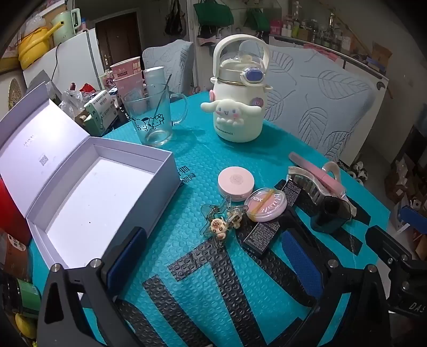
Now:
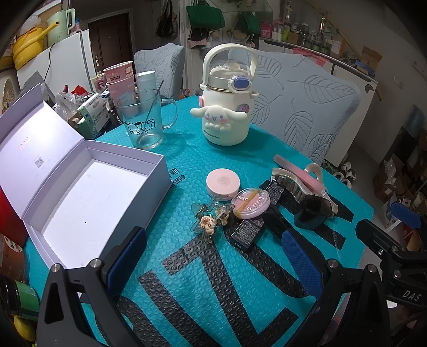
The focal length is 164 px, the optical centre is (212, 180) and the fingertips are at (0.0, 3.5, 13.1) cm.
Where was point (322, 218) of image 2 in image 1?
[340, 221]
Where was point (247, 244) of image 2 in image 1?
[261, 249]
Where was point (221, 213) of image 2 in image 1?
[234, 216]
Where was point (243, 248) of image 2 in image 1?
[257, 254]
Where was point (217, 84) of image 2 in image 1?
[228, 76]
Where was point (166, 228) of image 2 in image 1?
[174, 230]
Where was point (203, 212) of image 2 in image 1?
[214, 213]
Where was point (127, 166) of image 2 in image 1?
[134, 164]
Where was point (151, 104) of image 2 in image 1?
[159, 98]
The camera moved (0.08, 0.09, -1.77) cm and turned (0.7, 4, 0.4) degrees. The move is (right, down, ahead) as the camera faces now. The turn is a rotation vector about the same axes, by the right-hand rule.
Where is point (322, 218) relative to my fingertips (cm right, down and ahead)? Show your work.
Same point in image 1: (340, 221)
Lens distortion: too large to triangulate
Estimated depth ≈ 18.0 cm
Right of the camera ≈ 14.7 cm
Down from the camera ≈ 5.1 cm
From the fingertips = (right, down, depth) - fingertips = (14.7, 5.1, 18.0) - (0.0, 3.5, 13.1) = (14.7, 1.6, 4.9) cm
Between the fingers? no
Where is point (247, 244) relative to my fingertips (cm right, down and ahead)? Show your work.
Same point in image 1: (261, 249)
Lens distortion: small
Without the rotation = (261, 249) rotated by (-0.7, -4, -0.4) degrees = (249, 250)
Disparity in y = 250 - 244 = 6 px, too small to triangulate
Estimated depth ≈ 18.1 cm
Right of the camera ≈ 4.1 cm
Down from the camera ≈ 7.5 cm
From the fingertips = (right, down, depth) - fingertips = (4.1, 7.5, 18.1) - (0.0, 3.5, 13.1) = (4.1, 4.0, 5.0) cm
Between the fingers? no
